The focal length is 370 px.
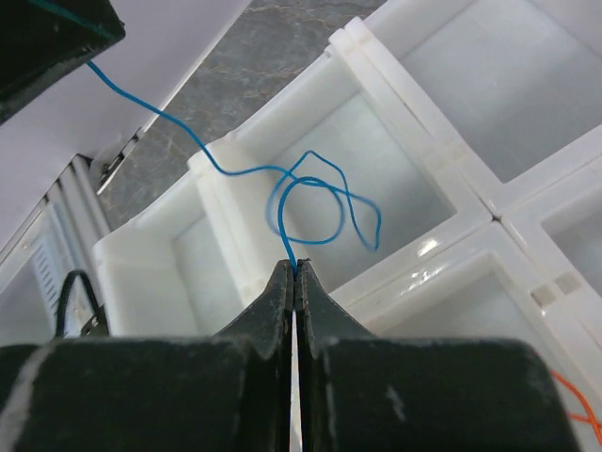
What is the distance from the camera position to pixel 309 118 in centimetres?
28.8

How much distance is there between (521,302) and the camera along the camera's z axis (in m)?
0.149

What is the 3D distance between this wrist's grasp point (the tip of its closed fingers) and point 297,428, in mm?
67

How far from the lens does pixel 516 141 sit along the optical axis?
22.7 centimetres

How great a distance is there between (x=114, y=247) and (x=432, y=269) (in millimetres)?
238

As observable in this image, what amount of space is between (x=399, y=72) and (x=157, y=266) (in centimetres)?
23.9

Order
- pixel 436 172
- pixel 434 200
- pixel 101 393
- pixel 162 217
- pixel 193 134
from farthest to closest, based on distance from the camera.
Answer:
pixel 193 134 → pixel 162 217 → pixel 434 200 → pixel 436 172 → pixel 101 393

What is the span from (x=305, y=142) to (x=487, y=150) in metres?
0.135

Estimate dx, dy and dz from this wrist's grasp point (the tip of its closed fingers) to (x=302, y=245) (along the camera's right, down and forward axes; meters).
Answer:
(0.005, -0.004, 0.128)

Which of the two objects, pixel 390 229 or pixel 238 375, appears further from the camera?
pixel 390 229

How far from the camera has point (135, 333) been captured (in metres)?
0.258

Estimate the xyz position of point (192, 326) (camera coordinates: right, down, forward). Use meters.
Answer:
(-0.090, 0.084, 0.308)

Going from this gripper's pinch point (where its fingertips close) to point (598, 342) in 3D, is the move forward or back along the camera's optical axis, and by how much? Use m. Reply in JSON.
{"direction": "back", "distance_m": 0.021}

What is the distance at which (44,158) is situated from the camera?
450 millimetres

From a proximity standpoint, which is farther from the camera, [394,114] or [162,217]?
[162,217]

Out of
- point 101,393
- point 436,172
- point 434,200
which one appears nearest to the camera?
point 101,393

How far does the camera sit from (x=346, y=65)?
210mm

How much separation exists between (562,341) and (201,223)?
0.908ft

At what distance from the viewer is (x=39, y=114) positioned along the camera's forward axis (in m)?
0.411

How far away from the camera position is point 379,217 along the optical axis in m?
0.257

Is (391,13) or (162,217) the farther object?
(162,217)

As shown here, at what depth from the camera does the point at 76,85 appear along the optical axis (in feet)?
1.335

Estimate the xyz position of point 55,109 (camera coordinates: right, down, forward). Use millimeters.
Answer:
(-279, -133, 415)

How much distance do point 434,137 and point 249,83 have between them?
0.229 metres

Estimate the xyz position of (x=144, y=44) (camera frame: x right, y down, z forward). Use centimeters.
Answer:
(-17.5, -20.5, 41.1)

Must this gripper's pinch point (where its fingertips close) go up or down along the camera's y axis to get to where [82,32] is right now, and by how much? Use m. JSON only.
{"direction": "up", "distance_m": 0.073}

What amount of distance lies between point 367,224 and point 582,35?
0.172 metres
